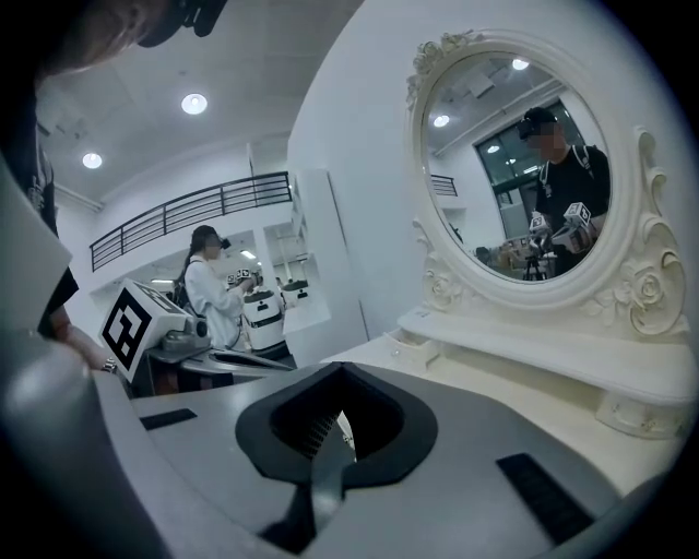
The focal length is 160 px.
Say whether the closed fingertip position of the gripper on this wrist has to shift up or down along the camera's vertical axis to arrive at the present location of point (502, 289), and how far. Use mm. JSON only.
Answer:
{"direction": "up", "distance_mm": 30}

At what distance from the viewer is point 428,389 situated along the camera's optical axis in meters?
0.07

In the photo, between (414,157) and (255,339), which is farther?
(255,339)

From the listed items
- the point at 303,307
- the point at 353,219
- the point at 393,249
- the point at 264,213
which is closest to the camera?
the point at 393,249

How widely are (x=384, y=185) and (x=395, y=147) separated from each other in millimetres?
161

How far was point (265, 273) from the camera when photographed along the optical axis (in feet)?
9.94

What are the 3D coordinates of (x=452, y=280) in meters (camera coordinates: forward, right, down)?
(0.438, 0.304, 0.000)

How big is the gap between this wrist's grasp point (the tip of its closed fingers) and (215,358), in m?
0.13

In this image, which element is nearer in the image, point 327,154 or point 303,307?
point 327,154

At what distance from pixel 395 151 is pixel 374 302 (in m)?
0.80

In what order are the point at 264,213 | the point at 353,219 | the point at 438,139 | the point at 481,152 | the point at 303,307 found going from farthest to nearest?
the point at 264,213 > the point at 303,307 > the point at 353,219 > the point at 438,139 > the point at 481,152

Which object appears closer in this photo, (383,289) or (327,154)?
(383,289)

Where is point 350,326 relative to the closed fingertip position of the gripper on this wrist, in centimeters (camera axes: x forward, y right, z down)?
(110.9, 1.6, 30.2)

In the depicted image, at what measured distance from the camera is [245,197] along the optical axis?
315.5cm

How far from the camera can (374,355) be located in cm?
54.5

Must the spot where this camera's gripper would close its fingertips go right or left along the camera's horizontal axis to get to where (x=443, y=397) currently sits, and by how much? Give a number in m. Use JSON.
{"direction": "right", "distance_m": 0.049}

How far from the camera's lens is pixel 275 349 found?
2174 millimetres

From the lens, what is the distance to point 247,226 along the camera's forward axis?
9.859 ft

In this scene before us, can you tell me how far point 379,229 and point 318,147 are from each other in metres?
1.14

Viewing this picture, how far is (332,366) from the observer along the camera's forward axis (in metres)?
0.10

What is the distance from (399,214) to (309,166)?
1529 millimetres

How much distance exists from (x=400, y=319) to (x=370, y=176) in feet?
2.15

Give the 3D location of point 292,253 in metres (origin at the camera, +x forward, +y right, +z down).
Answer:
(3.754, -1.337, -0.617)

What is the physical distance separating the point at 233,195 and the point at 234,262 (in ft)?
5.33

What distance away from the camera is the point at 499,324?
31.7 centimetres

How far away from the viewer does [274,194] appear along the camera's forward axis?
10.979ft

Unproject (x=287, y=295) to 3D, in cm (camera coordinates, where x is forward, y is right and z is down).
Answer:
(249.1, -95.6, 24.1)
